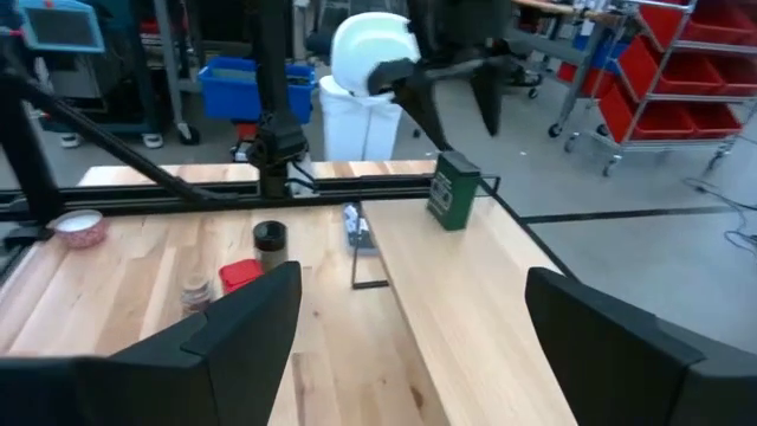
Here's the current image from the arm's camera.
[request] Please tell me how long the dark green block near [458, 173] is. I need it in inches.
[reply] Roughly 3.5 inches at its longest.
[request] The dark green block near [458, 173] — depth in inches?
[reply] About 17.0 inches from the camera.
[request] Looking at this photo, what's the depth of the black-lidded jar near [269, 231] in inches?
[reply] Roughly 19.6 inches from the viewpoint.
